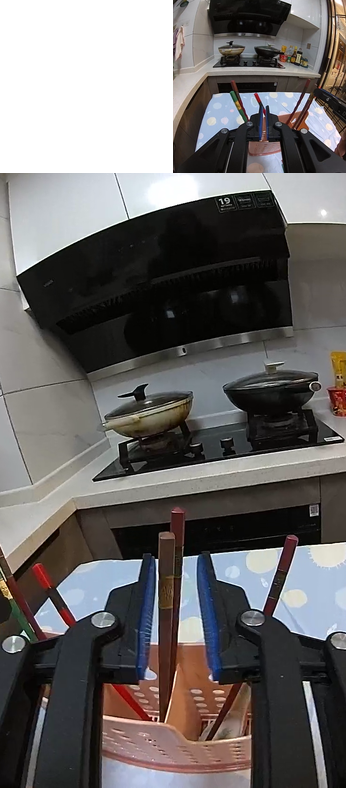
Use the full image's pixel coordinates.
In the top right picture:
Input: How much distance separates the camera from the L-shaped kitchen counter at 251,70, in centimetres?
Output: Approx. 69.2 centimetres.
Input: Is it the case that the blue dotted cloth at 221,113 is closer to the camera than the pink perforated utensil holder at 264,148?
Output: No.
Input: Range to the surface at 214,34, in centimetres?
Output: Approx. 85.3 centimetres.
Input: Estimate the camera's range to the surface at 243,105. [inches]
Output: Approx. 15.9 inches.
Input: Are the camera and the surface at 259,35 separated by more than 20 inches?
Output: Yes.
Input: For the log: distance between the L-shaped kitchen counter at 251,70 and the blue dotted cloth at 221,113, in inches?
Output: Approx. 17.7 inches.
